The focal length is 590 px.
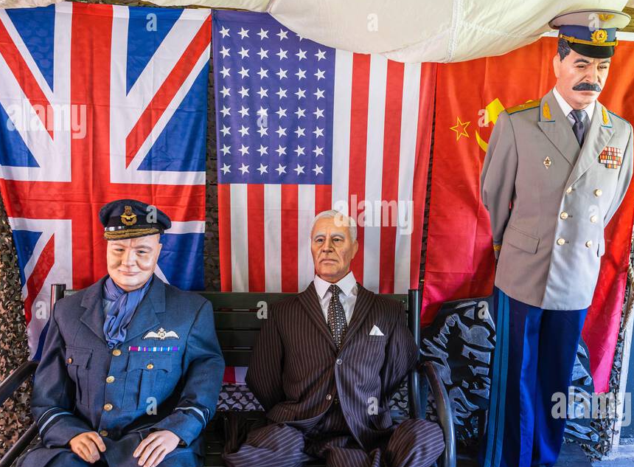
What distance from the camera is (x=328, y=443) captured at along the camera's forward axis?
2814mm

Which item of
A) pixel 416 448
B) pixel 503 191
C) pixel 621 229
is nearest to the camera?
pixel 416 448

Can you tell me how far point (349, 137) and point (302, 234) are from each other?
2.08 feet

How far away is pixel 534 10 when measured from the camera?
9.55 ft

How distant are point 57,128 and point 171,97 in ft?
2.09

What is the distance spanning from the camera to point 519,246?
296 centimetres

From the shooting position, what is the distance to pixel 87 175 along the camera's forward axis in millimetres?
3472

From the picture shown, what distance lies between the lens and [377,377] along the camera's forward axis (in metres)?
2.98

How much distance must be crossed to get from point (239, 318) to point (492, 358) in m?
1.42

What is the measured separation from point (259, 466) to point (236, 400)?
3.52ft

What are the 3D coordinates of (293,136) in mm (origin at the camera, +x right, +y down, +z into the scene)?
(-129, -558, 3473)

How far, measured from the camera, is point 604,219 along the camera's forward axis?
2.98 meters

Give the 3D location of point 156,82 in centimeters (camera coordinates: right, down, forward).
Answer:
(-88, -84, 342)

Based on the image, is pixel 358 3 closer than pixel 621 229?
Yes

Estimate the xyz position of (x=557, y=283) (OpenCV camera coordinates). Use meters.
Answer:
(1.20, 0.25, 2.84)

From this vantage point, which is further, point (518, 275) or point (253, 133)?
point (253, 133)

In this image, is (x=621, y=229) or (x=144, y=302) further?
(x=621, y=229)

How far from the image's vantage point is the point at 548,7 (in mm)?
2898

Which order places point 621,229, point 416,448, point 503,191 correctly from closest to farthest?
point 416,448 < point 503,191 < point 621,229

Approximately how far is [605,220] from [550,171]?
0.50m

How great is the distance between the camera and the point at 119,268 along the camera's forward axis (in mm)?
2846

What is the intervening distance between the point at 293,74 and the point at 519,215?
4.92 feet

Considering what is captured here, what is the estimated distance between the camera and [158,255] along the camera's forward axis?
3.30 metres
